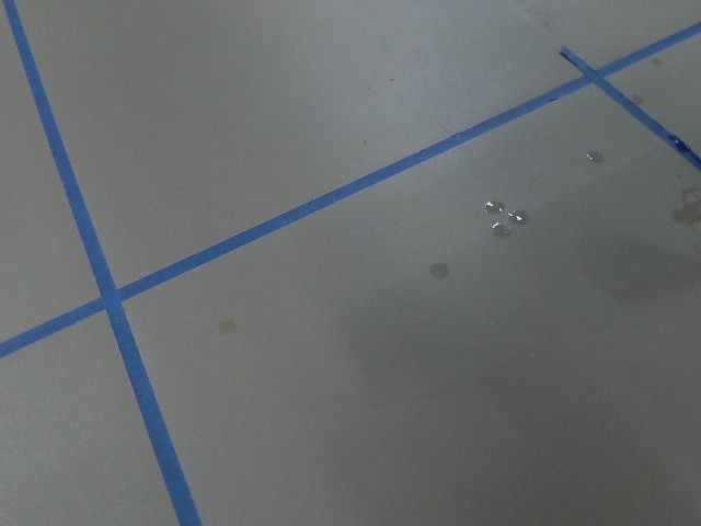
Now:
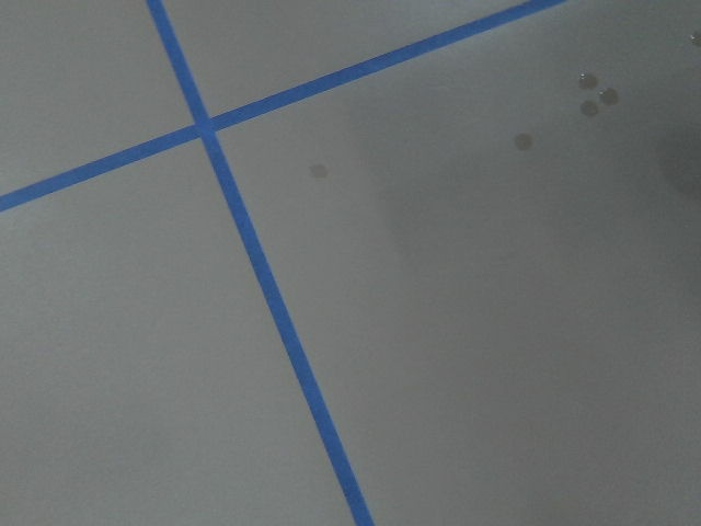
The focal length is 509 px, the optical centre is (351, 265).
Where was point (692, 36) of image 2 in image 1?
[590, 155]
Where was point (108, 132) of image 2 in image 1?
[12, 315]
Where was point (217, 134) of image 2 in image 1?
[123, 304]
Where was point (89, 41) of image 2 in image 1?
[7, 234]
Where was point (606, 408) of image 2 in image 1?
out of view
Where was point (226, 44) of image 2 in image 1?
[138, 220]
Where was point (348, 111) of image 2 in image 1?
[258, 265]
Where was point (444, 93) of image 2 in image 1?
[353, 236]
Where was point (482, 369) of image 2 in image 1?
out of view
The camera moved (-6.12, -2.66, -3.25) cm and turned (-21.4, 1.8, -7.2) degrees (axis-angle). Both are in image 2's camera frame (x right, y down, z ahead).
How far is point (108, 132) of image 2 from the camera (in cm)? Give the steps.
Match in image 1: (12, 315)
Lens distortion: small
Corrected for the turn = (12, 315) rotated by (21.4, -1.8, 7.2) degrees = (-21, 72)
Shift in x = -21 - 108 = -129 px
Pixels from centre = -21 - 351 = -372 px
Depth = (focal length · move right - pixels from centre · move ahead) / shift = (509 · (-6.12) - (-372) · (-3.25)) / (-129) = (-3115.08 - 1209) / (-129) = -4324.08 / (-129) = 33.5 cm
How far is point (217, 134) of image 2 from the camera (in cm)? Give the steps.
Match in image 1: (123, 304)
Lens distortion: small
Corrected for the turn = (123, 304) rotated by (21.4, -1.8, 7.2) degrees = (100, 76)
Shift in x = 100 - 217 = -117 px
Pixels from centre = 100 - 351 = -251 px
Depth = (focal length · move right - pixels from centre · move ahead) / shift = (509 · (-6.12) - (-251) · (-3.25)) / (-117) = (-3115.08 - 815.75) / (-117) = -3930.83 / (-117) = 33.6 cm
